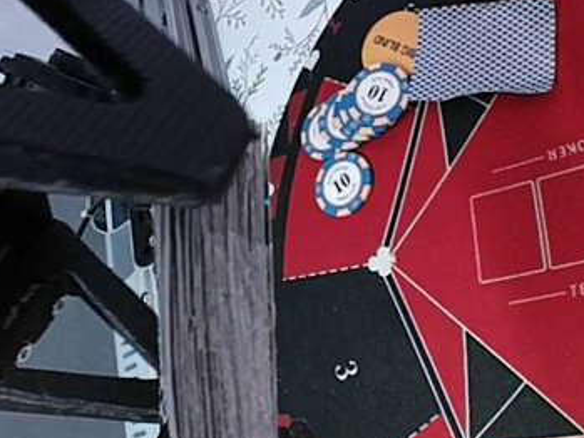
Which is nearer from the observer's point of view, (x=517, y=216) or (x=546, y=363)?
(x=546, y=363)

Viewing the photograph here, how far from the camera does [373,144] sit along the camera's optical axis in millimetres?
335

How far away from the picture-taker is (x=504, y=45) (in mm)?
289

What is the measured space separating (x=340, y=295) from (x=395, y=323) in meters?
0.040

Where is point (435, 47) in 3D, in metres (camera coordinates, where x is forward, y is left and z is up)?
(0.314, -0.085, 0.097)

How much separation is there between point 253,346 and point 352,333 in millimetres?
249

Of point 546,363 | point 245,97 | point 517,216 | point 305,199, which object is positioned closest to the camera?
point 546,363

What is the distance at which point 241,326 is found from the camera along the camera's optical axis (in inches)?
2.97

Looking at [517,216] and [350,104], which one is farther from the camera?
[350,104]

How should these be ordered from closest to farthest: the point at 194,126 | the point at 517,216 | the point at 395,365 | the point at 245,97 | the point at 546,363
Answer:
the point at 194,126
the point at 546,363
the point at 517,216
the point at 395,365
the point at 245,97

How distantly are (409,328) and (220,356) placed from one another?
0.237 metres

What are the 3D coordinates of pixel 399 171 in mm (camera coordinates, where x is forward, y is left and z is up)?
(320, -61, 26)

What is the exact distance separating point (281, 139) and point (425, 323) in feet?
0.533

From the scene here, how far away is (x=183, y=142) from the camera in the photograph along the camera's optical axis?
0.251 feet

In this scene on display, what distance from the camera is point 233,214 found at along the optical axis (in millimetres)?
81

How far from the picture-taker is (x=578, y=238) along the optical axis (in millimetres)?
248

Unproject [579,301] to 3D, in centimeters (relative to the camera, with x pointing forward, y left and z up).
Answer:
(24.1, -13.3, -4.1)

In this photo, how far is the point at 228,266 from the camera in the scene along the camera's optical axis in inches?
3.07

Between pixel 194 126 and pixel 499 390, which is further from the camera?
pixel 499 390

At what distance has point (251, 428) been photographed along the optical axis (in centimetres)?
7.1

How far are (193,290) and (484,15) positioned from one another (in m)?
0.282

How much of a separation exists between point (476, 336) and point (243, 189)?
22.0 cm

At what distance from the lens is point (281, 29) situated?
412 millimetres
